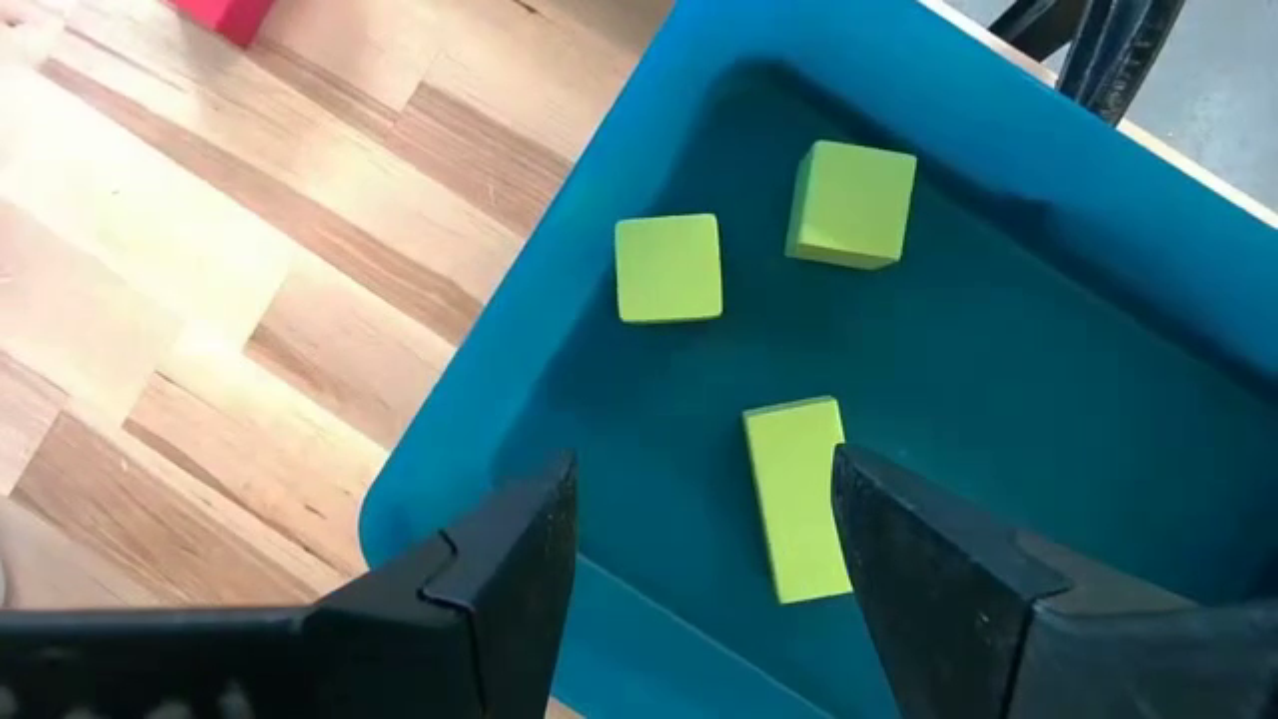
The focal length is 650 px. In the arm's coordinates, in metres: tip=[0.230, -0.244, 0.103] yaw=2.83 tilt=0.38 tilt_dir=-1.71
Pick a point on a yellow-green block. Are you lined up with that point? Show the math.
Yellow-green block: pixel (791, 430)
Where the gripper would land: (704, 420)
Gap right in the picture ≈ 0.026 m
Gap up in the picture ≈ -0.001 m
Picture right, in the arm's axes = (cos(yaw), sin(yaw)) = (cos(2.83), sin(2.83)) = (-0.952, 0.307)
Picture up, in the arm's axes = (-sin(yaw), cos(yaw)) = (-0.307, -0.952)
Move = gap right * picture right + gap up * picture up = 0.026 * (-0.952, 0.307) + (-0.001) * (-0.307, -0.952) = (-0.024, 0.009) m
Target = tip + move = (0.230, -0.244) + (-0.024, 0.009) = (0.206, -0.235) m
Distance to move = sqrt((-0.024)^2 + 0.009^2) = 0.026 m
Lined up (within 0.02 m)? 0.026 >= 0.02, so no
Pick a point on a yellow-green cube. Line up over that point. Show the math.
Yellow-green cube: pixel (667, 246)
Where the gripper would land: (704, 420)
Gap right in the picture ≈ -0.011 m
Gap up in the picture ≈ 0.052 m
Picture right, in the arm's axes = (cos(yaw), sin(yaw)) = (cos(2.83), sin(2.83)) = (-0.952, 0.307)
Picture up, in the arm's axes = (-sin(yaw), cos(yaw)) = (-0.307, -0.952)
Move = gap right * picture right + gap up * picture up = -0.011 * (-0.952, 0.307) + 0.052 * (-0.307, -0.952) = (-0.005, -0.053) m
Target = tip + move = (0.230, -0.244) + (-0.005, -0.053) = (0.225, -0.297) m
Distance to move = sqrt((-0.005)^2 + (-0.053)^2) = 0.053 m
Lined up to begin with (within 0.02 m)? 0.053 >= 0.02, so no
